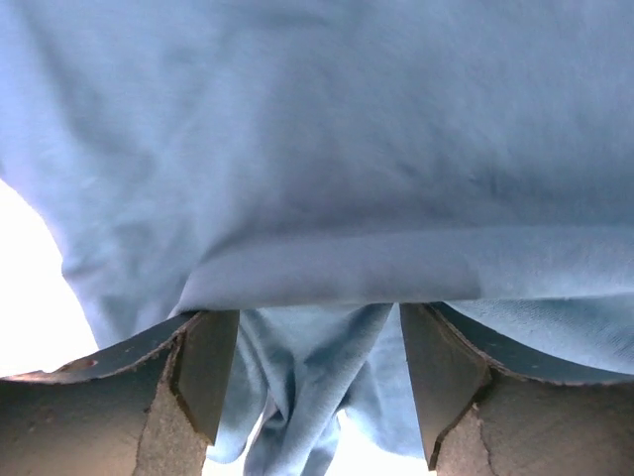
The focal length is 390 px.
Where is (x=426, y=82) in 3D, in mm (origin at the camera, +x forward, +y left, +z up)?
(121, -33, 49)

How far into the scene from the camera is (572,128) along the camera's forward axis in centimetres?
12.5

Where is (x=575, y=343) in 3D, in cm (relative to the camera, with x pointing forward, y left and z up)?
(14.2, -9.3, -3.8)

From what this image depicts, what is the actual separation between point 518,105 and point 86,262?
0.557 ft

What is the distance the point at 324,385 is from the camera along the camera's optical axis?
16.4cm

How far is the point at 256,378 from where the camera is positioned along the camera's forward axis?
0.165 metres

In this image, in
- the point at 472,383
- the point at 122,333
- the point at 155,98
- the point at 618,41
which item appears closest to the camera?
the point at 472,383

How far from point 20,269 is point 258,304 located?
0.188m

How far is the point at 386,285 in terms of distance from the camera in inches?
5.10

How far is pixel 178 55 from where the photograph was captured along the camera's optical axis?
126 mm

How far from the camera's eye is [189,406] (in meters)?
0.092

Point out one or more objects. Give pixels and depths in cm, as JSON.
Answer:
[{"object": "shirt", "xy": [317, 178], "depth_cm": 13.6}]

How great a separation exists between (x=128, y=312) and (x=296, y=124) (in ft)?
0.345

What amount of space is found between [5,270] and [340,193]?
233 millimetres

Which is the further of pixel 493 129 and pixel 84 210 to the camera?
pixel 84 210

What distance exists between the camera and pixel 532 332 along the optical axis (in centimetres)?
14.1

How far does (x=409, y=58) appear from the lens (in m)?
0.118

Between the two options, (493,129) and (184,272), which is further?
(184,272)
